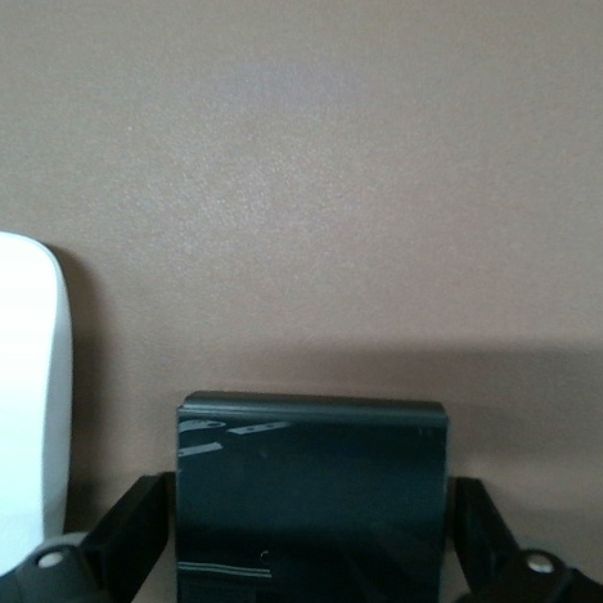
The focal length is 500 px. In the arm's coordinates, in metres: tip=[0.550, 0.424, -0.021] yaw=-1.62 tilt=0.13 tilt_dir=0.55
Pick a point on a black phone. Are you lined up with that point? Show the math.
Black phone: at (313, 503)
Where the gripper would land: (315, 491)
Error right in the picture ≈ 0.005 m
Error up in the picture ≈ 0.010 m (measured in the arm's xy plane; from this camera angle, the point appears below the landing spot)
Picture right, in the arm's axes = (cos(yaw), sin(yaw)) = (cos(-1.62), sin(-1.62)) = (-0.049, -0.999)
Picture up, in the arm's axes = (-sin(yaw), cos(yaw)) = (0.999, -0.049)
Move = error right × picture right + error up × picture up = 0.005 × (-0.049, -0.999) + 0.010 × (0.999, -0.049) = (0.010, -0.005) m
Target = tip + move = (0.550, 0.424) + (0.010, -0.005) = (0.560, 0.419) m
Distance to move = √(0.010² + (-0.005)²) = 0.011 m
Lined up (within 0.02 m)? 0.011 < 0.02, so yes
